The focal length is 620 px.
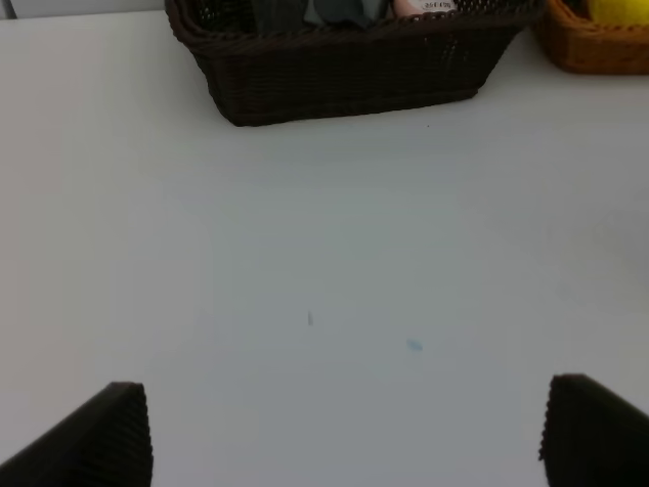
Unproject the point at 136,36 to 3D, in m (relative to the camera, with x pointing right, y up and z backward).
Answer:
(-0.179, 0.198, -0.598)

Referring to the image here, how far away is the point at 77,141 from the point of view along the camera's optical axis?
0.514 meters

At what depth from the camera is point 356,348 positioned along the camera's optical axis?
0.416 m

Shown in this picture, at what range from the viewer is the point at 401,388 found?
15.79 inches

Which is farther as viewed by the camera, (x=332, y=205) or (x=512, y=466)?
(x=332, y=205)

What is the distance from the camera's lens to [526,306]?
44.2 centimetres

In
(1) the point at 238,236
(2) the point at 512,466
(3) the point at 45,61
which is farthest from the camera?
(3) the point at 45,61

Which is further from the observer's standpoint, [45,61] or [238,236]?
[45,61]

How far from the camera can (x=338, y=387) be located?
1.310 feet

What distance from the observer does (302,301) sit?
43.5cm

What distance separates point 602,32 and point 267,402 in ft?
1.430

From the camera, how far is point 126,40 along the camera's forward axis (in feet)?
1.944

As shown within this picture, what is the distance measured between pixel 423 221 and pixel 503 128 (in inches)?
5.22

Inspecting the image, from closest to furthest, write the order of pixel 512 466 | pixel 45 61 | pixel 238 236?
pixel 512 466
pixel 238 236
pixel 45 61

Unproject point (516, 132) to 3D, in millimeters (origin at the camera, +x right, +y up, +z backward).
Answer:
(167, 97, -546)

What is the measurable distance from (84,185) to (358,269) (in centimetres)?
22.4

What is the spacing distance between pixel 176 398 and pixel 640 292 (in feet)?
1.088

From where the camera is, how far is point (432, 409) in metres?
0.394

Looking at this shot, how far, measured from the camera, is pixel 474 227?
48.2cm

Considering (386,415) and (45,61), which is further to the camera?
(45,61)

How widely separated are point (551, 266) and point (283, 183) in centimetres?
21.4

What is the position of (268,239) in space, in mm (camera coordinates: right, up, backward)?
(-42, 3, -466)

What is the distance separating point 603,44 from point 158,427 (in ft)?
1.618
